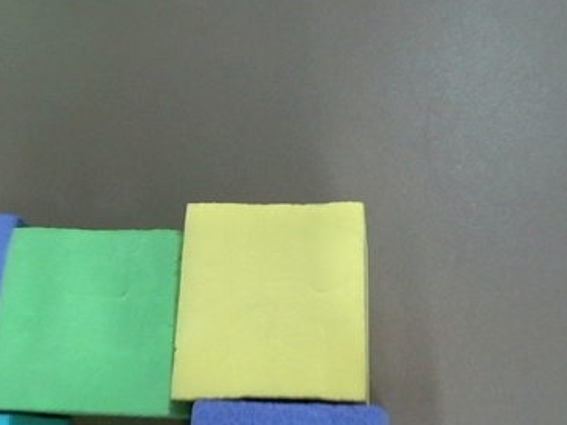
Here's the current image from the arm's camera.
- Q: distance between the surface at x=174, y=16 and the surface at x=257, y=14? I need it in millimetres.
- From the surface at x=174, y=16 to the surface at x=257, y=14 it is 41 millimetres.
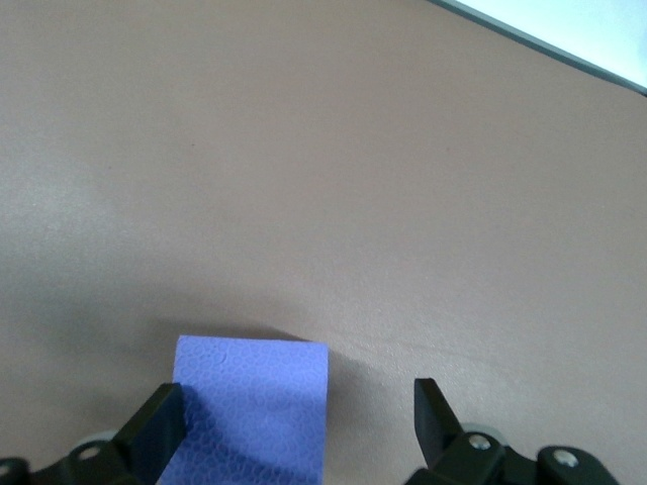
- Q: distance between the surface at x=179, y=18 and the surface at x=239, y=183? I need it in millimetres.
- From the surface at x=179, y=18 to the surface at x=239, y=183 it is 116 millimetres.
